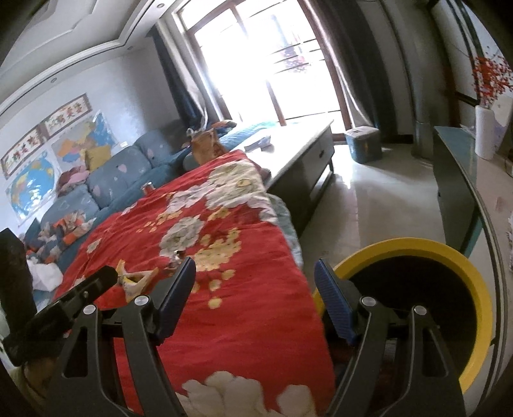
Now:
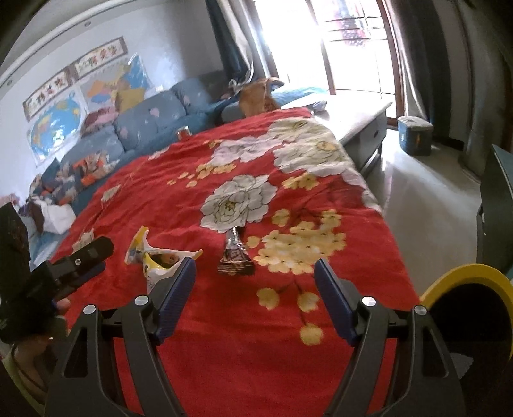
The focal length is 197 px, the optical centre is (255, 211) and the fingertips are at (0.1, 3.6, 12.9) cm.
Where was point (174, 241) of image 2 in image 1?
[142, 268]
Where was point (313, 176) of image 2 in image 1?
[226, 209]
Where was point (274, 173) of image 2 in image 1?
[204, 211]
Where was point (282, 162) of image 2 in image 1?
[210, 202]
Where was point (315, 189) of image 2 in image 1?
[227, 217]
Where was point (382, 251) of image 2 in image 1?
[266, 247]
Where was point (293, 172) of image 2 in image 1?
[215, 208]
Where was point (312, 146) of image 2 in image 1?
[233, 185]
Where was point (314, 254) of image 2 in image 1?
[221, 258]
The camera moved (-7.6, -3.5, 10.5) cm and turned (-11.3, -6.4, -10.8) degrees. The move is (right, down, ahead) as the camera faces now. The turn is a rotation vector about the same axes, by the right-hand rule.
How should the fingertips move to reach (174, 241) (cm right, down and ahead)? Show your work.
Match in image 1: (142, 268)
Lens distortion: too large to triangulate
Estimated depth ≈ 23.8 cm
Right of the camera ≈ -10.4 cm
Down from the camera ≈ 3.9 cm
Offset = (right, down, depth) - fingertips = (-10.4, 3.9, 23.8) - (0.1, 3.6, 12.9) = (-10.5, 0.3, 10.9) cm
Between the fingers? no
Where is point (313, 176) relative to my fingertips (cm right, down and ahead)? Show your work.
Match in image 1: (226, 209)
Lens distortion: small
Corrected for the turn = (226, 209) rotated by (11.3, 6.4, 10.8) degrees = (252, 167)
Parallax in x = 252 - 313 = -61 px
Pixels from centre = 252 - 255 = -3 px
Depth = (focal length · move right - pixels from centre · move ahead) / parallax = (197 · (-7.6) - (-3) · 10.5) / (-61) = (-1497.2 - (-31.5)) / (-61) = -1465.7 / (-61) = 24.0 cm
Right of the camera ≈ 7.4 cm
Down from the camera ≈ -4.4 cm
Offset = (right, down, depth) - fingertips = (7.4, -4.4, 24.0) - (0.1, 3.6, 12.9) = (7.3, -8.0, 11.1) cm
Between the fingers? no
